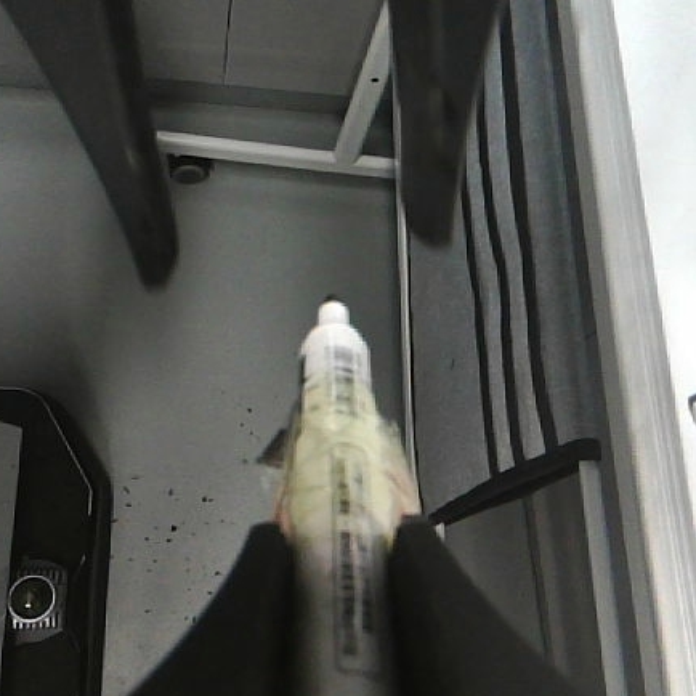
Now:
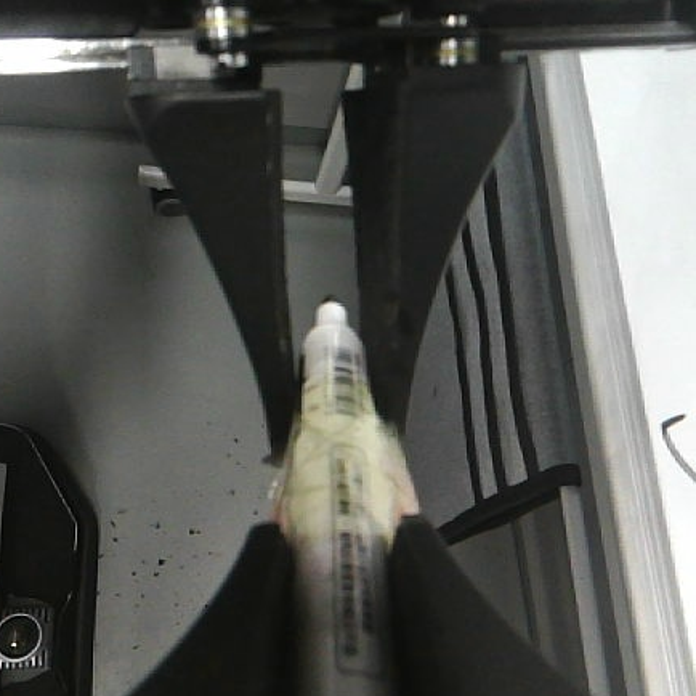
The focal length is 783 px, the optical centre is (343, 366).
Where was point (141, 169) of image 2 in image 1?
[159, 134]
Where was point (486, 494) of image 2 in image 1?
[502, 468]
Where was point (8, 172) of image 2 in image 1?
[25, 135]
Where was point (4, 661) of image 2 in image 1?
[18, 621]
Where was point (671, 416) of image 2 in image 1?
out of view
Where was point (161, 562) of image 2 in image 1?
[173, 528]
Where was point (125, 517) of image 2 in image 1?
[139, 483]
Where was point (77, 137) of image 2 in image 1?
hidden
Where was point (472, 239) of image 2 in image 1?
[495, 209]
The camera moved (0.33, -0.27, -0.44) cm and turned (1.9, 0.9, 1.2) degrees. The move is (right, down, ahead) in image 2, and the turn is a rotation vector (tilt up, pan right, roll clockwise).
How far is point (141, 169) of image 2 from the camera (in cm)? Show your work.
Match in image 1: (159, 134)
Lens distortion: small
Corrected for the turn = (159, 134) rotated by (-1.9, -0.9, -1.2) degrees = (143, 165)
Disparity in y = 165 - 169 = -4 px, too small to triangulate
Estimated depth ≈ 121.2 cm
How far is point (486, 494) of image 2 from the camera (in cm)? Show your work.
Match in image 1: (502, 468)
Lens distortion: small
Corrected for the turn = (502, 468) rotated by (-1.9, -0.9, -1.2) degrees = (492, 491)
Disparity in x = 492 - 486 = 6 px, too small to triangulate
Estimated depth ≈ 51.5 cm
